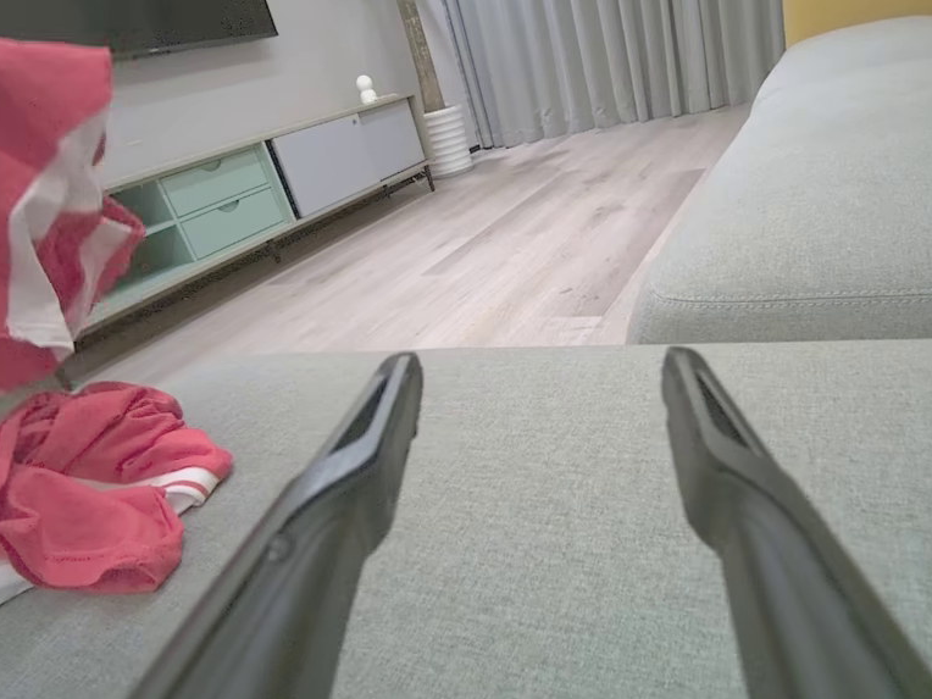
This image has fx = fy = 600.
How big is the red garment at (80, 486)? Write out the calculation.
True span: about 12.4 cm
Edges: (24, 576), (143, 387)
Span in pixels = sqrt((143 - 24)^2 + (576 - 387)^2) = 223 px
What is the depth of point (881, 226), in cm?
51.1
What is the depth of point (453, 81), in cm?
369.6
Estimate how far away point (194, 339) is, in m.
1.85
